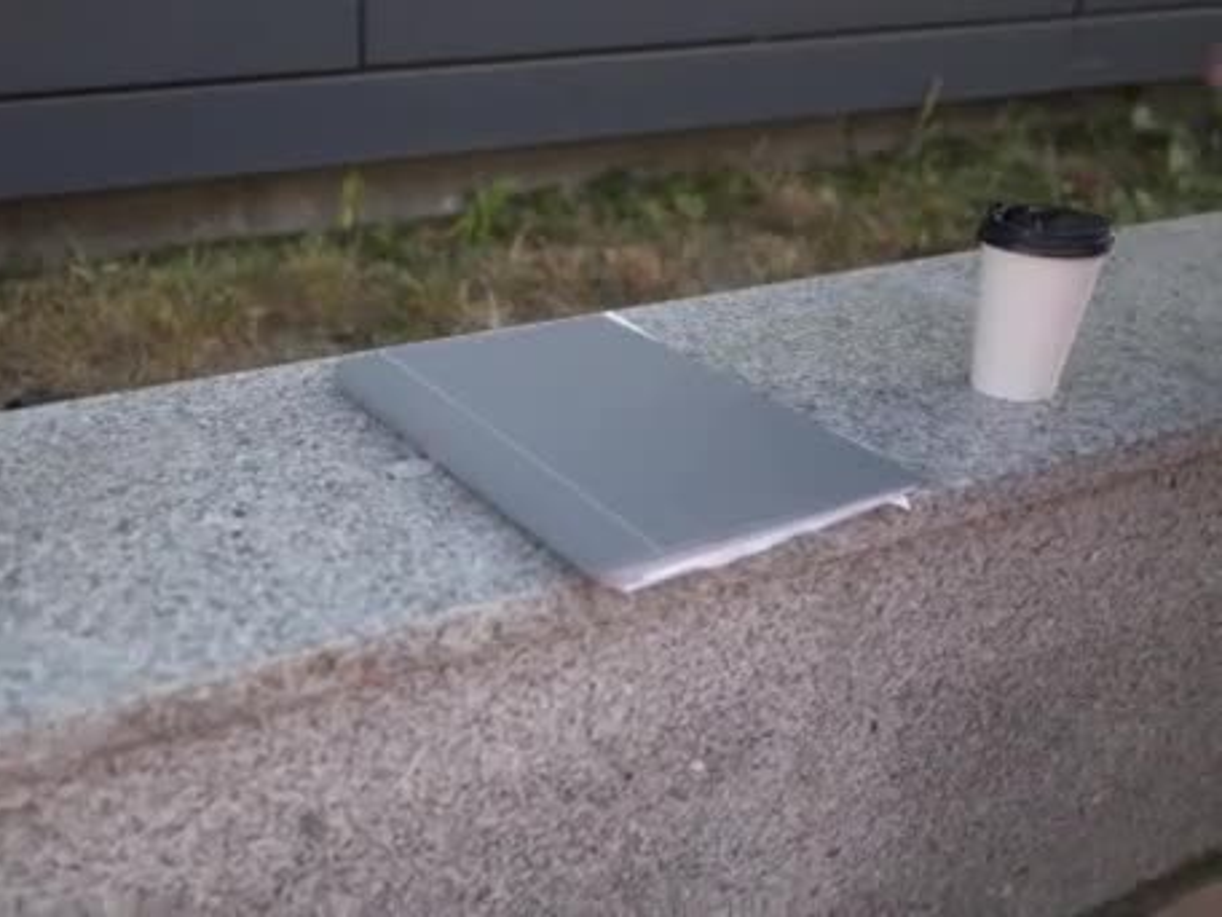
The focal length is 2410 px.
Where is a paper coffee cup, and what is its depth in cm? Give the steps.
Position in the image: (1033, 296)
Opposite edges: (1006, 398), (1057, 207)
Size in the image = sqrt((1057 - 1006)^2 + (398 - 207)^2) = 198 px
True size ≈ 12.8 cm
Depth = focal length * true size / size in the image = 2410 * 12.8 / 198 = 155.8 cm
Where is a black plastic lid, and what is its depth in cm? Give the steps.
Position in the image: (1046, 231)
Opposite edges: (979, 226), (1113, 237)
Size in the image = sqrt((1113 - 979)^2 + (237 - 226)^2) = 134 px
True size ≈ 8.6 cm
Depth = focal length * true size / size in the image = 2410 * 8.6 / 134 = 154.7 cm
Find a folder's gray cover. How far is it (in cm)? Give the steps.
Position in the image: (617, 446)
Opposite edges: (338, 376), (896, 500)
Size in the image = sqrt((896 - 338)^2 + (500 - 376)^2) = 572 px
True size ≈ 35.8 cm
Depth = focal length * true size / size in the image = 2410 * 35.8 / 572 = 150.8 cm
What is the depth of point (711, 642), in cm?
144.9
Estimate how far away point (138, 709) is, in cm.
127.3
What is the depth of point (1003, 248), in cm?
154.9
